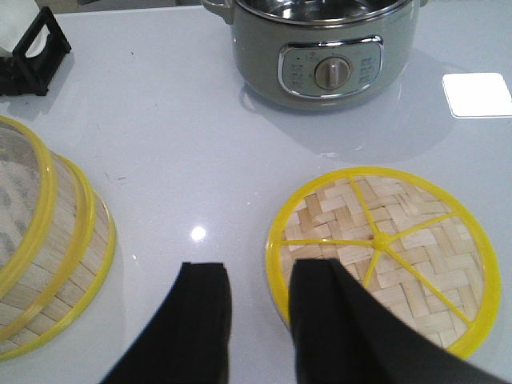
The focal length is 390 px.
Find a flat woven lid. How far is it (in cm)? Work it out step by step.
Position in the image: (400, 249)
Edges: (268, 234), (499, 276)
Apparent span = √((499 − 268)² + (276 − 234)²) = 235 px
Real span ≈ 22.0 cm
Depth = focal length × real span / apparent span = 390 × 22.0 / 235 = 36.5 cm
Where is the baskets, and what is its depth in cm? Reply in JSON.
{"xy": [44, 249], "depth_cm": 32.8}
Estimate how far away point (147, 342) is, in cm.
7.9
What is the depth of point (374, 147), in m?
0.496
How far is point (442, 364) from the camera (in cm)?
6.7
